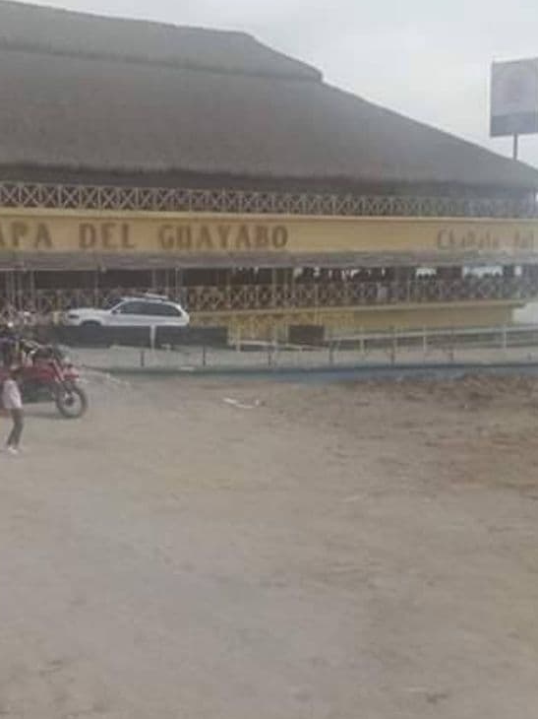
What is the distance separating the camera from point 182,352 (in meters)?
25.5

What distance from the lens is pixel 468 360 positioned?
25.7 metres

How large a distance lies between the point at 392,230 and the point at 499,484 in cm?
2759

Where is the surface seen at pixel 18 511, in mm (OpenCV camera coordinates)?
(-2182, 1322, 8973)

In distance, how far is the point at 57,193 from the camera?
3186 cm

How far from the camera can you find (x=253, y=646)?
5.83 metres

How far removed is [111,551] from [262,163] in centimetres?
2851

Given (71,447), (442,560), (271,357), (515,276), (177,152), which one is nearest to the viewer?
(442,560)

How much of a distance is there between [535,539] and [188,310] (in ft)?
83.5

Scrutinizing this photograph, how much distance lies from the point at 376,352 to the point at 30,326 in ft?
35.8

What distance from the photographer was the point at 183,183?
34207mm

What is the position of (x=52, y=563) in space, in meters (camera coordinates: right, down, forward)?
(-1.54, 1.45, 7.36)

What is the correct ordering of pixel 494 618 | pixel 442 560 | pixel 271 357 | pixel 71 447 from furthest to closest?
pixel 271 357 > pixel 71 447 > pixel 442 560 > pixel 494 618

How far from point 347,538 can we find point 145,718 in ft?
13.7

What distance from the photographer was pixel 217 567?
24.8 feet

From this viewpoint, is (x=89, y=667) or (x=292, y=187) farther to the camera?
(x=292, y=187)

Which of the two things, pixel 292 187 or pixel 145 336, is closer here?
pixel 145 336

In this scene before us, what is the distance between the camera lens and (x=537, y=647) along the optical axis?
20.0ft

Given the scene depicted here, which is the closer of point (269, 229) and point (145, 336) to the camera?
point (145, 336)

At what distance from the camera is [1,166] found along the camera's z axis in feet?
100

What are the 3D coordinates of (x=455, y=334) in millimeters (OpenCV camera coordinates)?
(5979, -807, 33716)

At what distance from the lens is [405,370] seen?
23846 mm

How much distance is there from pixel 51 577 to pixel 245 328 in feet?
90.4
